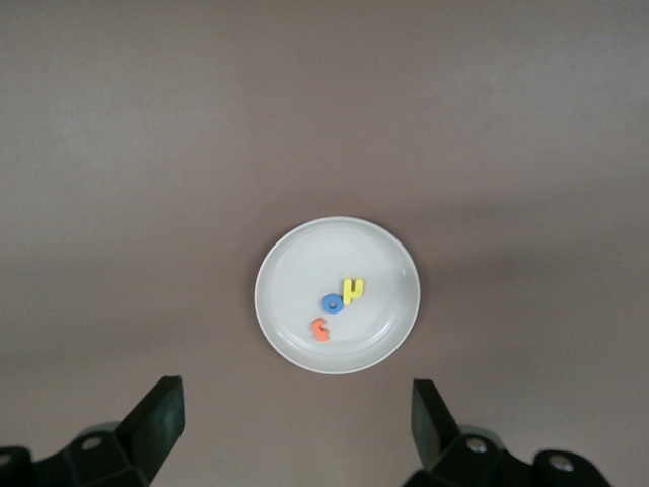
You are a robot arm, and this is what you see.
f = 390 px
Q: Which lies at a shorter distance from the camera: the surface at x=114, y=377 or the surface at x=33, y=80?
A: the surface at x=33, y=80
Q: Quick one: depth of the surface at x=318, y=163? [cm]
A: about 45.7 centimetres
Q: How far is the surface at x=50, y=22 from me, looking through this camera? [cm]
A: about 41.5 centimetres
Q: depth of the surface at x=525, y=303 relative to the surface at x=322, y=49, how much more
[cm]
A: about 7.4 centimetres
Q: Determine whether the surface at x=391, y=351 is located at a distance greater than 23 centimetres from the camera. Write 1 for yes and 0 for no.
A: 1
